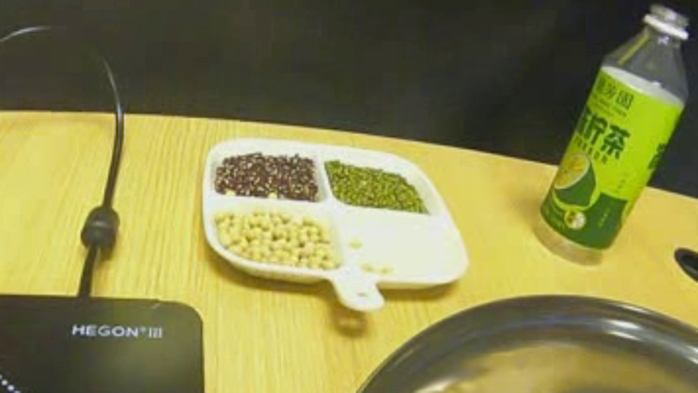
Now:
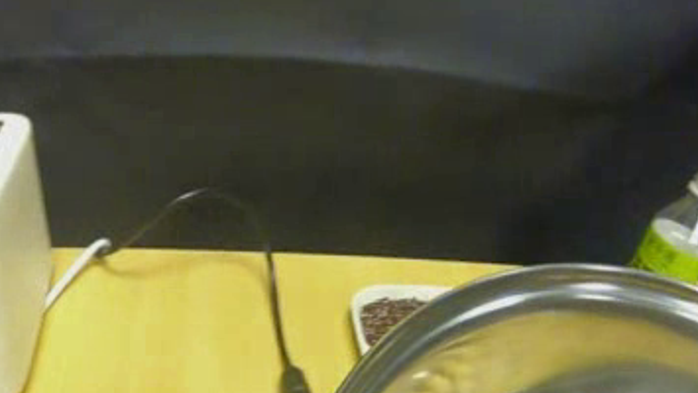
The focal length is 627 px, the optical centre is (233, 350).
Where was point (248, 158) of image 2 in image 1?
[128, 27]
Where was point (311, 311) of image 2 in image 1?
[158, 164]
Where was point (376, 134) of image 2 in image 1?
[278, 3]
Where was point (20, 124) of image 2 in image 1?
out of view
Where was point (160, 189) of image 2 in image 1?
[31, 63]
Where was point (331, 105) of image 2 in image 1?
out of view
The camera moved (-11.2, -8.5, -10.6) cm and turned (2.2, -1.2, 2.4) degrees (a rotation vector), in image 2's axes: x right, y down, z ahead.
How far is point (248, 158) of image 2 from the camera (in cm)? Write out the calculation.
Same point in image 1: (128, 27)
Lens distortion: too large to triangulate
Estimated depth ≈ 61.0 cm
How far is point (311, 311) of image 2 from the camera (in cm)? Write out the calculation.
Same point in image 1: (158, 164)
Lens distortion: too large to triangulate
Estimated depth ≈ 51.5 cm
